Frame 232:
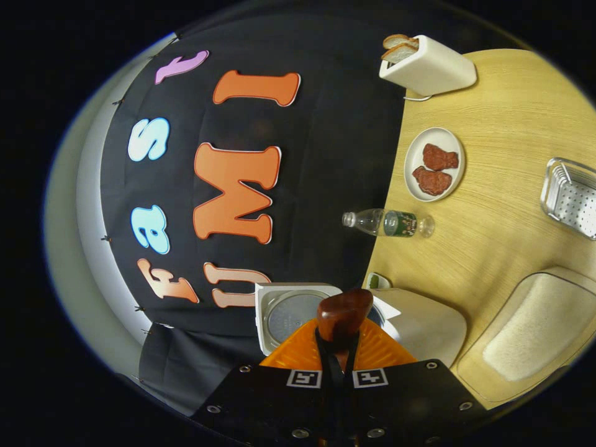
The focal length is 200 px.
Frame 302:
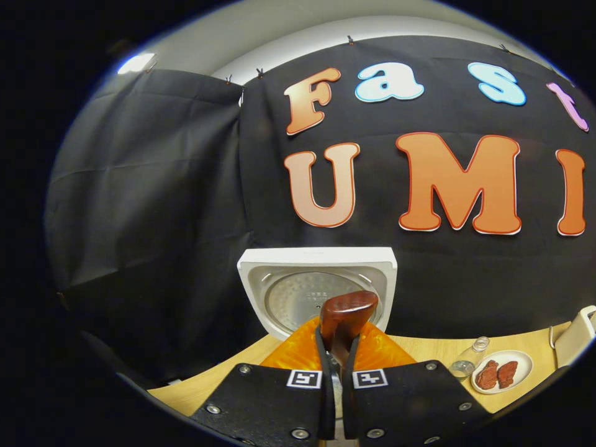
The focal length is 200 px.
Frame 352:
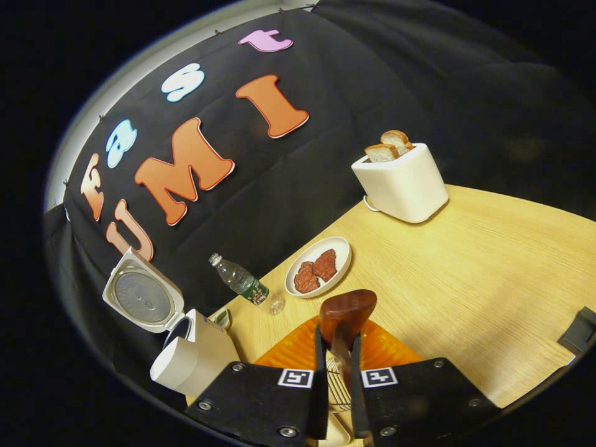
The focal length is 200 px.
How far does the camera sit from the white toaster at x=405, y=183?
Close to 31.0 cm.

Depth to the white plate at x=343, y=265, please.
Close to 38.9 cm.

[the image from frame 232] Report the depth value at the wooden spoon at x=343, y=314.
Approximately 9.2 cm.

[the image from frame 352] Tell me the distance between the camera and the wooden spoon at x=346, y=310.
Estimated at 9.4 cm.

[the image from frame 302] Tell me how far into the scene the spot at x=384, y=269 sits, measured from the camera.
Estimated at 23.1 cm.

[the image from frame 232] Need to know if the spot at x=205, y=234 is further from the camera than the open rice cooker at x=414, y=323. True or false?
true

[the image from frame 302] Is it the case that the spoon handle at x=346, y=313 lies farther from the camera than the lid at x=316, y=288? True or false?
false

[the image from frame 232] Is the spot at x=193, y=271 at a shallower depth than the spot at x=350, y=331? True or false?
false

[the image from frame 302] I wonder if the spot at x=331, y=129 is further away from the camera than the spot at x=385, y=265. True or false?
true

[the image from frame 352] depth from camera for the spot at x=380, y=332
The camera is 10.1 cm from the spot at x=380, y=332.

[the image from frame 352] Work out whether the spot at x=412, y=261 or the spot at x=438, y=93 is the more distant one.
The spot at x=438, y=93.

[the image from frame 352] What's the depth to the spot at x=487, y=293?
Around 14.6 cm.

